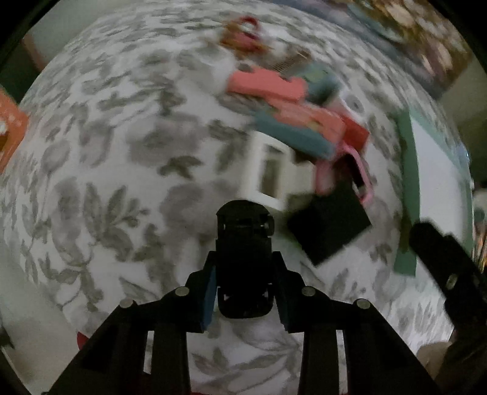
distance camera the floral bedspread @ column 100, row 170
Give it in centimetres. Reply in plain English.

The z-distance from the camera to the floral bedspread @ column 100, row 170 is 11.6 centimetres.

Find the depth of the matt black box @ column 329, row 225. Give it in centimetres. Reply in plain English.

The range from the camera to the matt black box @ column 329, row 225 is 10.5 centimetres.

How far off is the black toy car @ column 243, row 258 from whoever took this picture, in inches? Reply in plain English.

In camera coordinates, the black toy car @ column 243, row 258 has a depth of 4.1 inches.

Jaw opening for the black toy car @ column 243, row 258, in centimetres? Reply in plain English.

The black toy car @ column 243, row 258 measures 3.3 centimetres across.

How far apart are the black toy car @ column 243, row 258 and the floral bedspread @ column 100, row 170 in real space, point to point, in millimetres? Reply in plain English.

In the real scene, the black toy car @ column 243, row 258 and the floral bedspread @ column 100, row 170 are separated by 129 millimetres, point to point.

